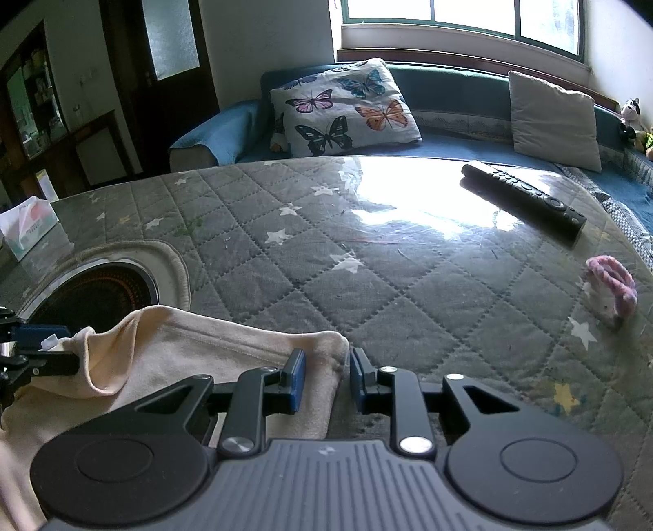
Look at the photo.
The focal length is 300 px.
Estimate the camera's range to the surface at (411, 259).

9.3 in

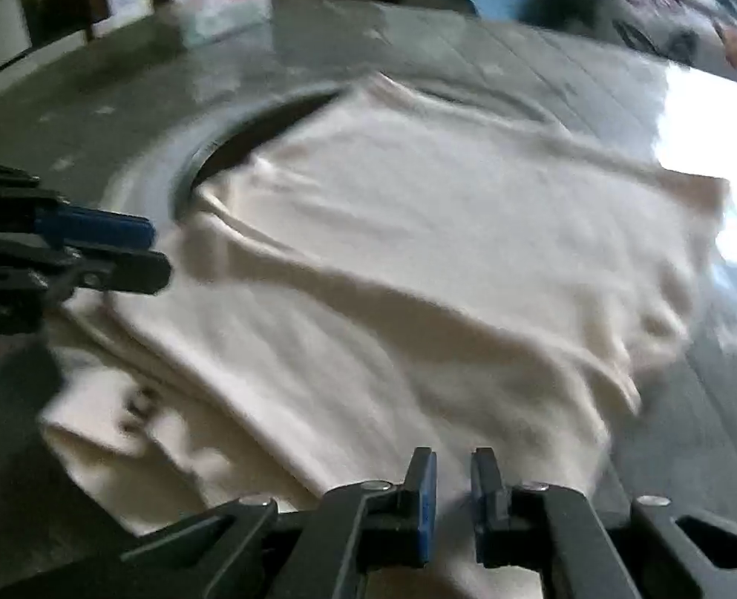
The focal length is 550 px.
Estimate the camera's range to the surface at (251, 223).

12.3 in

